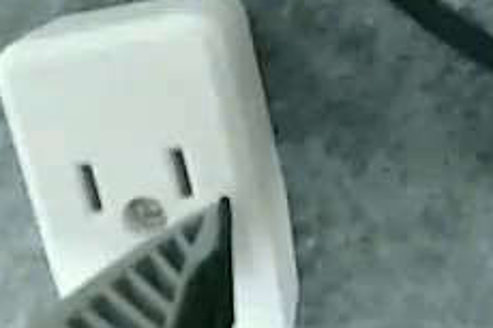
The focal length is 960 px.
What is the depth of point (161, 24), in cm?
12.3
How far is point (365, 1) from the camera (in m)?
0.135
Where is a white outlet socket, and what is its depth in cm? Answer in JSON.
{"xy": [142, 148], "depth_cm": 12.8}
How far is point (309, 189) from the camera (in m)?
0.143
